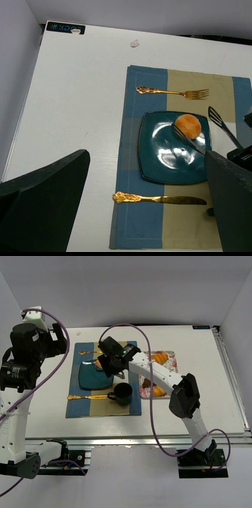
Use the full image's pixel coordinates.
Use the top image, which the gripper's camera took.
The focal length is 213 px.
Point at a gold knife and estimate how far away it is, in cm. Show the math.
Pixel: (157, 199)
Edges: (112, 197), (202, 199)
Apparent size = sqrt((202 - 112)^2 + (199 - 197)^2) = 90 px
Actual size: about 21.7 cm
Distance = focal length * actual size / apparent size = 213 * 21.7 / 90 = 51.4 cm
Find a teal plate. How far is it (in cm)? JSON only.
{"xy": [157, 156], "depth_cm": 51.5}
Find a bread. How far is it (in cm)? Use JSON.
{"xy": [188, 125], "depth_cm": 52.2}
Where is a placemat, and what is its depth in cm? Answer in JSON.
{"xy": [130, 108], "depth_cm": 56.8}
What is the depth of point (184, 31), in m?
0.668
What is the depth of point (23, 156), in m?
0.502
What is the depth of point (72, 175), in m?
0.123
